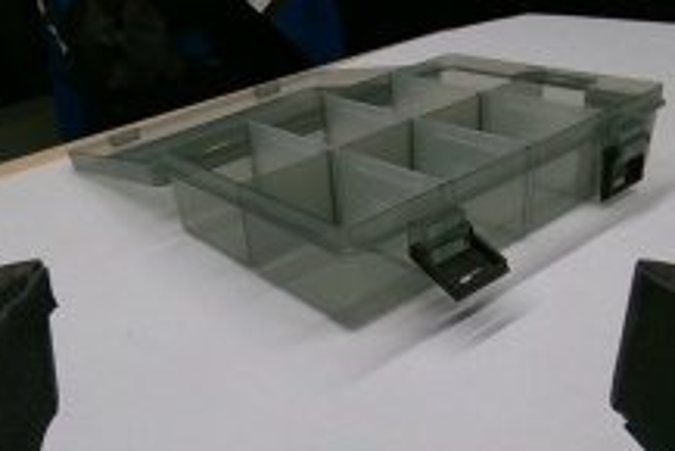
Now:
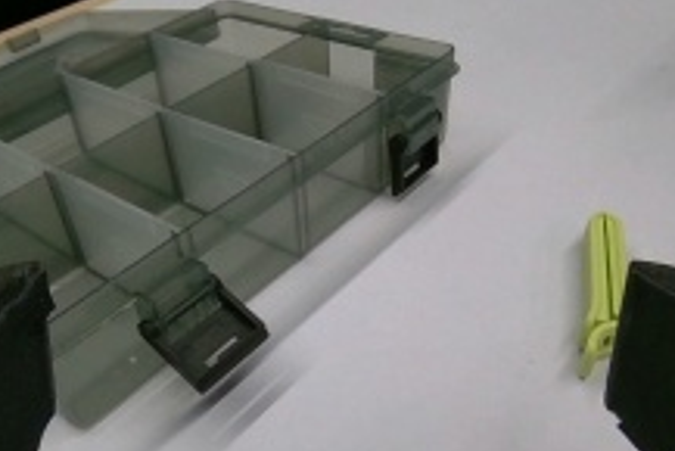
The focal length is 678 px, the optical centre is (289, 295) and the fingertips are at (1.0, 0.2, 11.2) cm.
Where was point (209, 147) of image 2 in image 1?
[451, 146]
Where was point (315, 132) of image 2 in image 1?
[545, 132]
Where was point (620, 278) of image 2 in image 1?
out of view
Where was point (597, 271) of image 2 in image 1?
out of view
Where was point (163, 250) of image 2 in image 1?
[432, 194]
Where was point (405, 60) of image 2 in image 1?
[614, 98]
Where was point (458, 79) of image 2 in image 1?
[662, 114]
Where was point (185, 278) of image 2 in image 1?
[445, 220]
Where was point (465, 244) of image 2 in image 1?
[670, 236]
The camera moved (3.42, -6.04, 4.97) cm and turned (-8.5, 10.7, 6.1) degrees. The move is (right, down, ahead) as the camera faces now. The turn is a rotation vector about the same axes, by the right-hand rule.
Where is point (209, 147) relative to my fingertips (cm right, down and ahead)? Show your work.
Same point in image 1: (451, 146)
Lens distortion: small
Without the rotation = (451, 146) rotated by (8.5, -10.7, -6.1) degrees = (303, 31)
Disparity in y = 31 − 147 = -116 px
Pixels from centre = 31 − 295 = -264 px
Depth = (focal length × move down − pixels from centre × move ahead) / disparity = (678 × (-6.04) − (-264) × 4.97) / (-116) = (-4095.12 − (-1312.08)) / (-116) = -2783.04 / (-116) = 24.0 cm
Right of the camera = (x − centre x) × depth / focal length = (209 − 289) × 24.0 / 678 = -2.8 cm
Down from the camera = (y − centre y) × depth / focal length = (147 − 295) × 24.0 / 678 = -5.2 cm
From the fingertips = (right, down, depth) − fingertips = (-2.8, -5.2, 24.0) − (1.0, 0.2, 11.2) = (-3.8, -5.4, 12.8) cm
If I closed now, would that point be between the fingertips? no
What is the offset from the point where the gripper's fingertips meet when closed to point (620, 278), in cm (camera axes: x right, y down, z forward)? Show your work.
Same point in image 1: out of view, so can't triangulate
Estimated depth ≈ 20.0 cm
Right of the camera = (x − centre x) × depth / focal length = (620 − 289) × 20.0 / 678 = 9.8 cm
Down from the camera = (y − centre y) × depth / focal length = (278 − 295) × 20.0 / 678 = -0.5 cm
From the fingertips = (right, down, depth) − fingertips = (9.8, -0.5, 20.0) − (1.0, 0.2, 11.2) = (8.8, -0.7, 8.8) cm
If I closed now, would that point be between the fingertips? no
